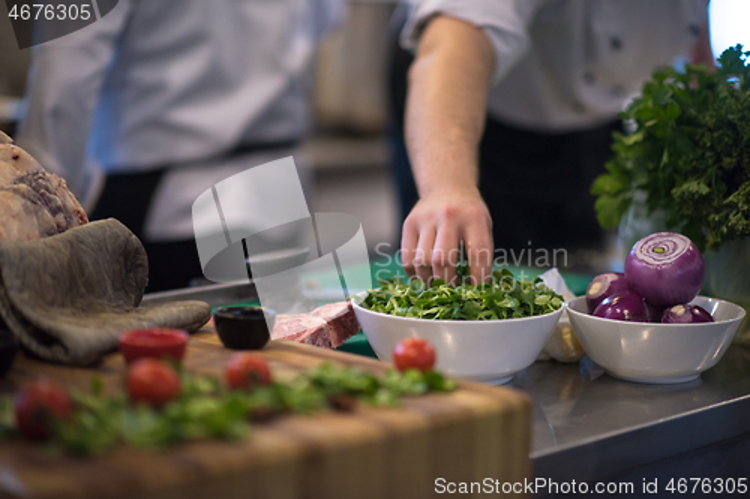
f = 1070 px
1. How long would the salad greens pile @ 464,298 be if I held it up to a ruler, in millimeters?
190 millimetres.
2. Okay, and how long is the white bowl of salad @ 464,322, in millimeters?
186 millimetres.
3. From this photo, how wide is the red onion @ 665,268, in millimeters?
78 millimetres.
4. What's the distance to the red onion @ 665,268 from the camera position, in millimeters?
1043 millimetres.
